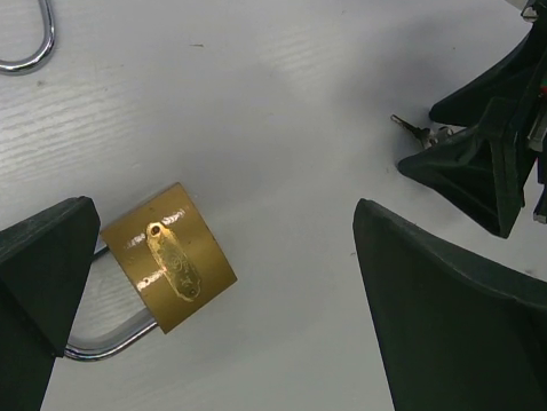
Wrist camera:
> An instruction says 'move ___ from the curved steel shackle near (32,63) to reach the brass padlock near (167,252)' in the camera's view. Which word would make it wrong, left or right?
Left
> Taking the top-left corner as the origin, which would have the maximum y pixel coordinate, the curved steel shackle near (32,63) or the brass padlock near (167,252)?
The brass padlock
> In the camera image, which one lacks the other on its left side: the curved steel shackle near (32,63) or the brass padlock near (167,252)?
The curved steel shackle
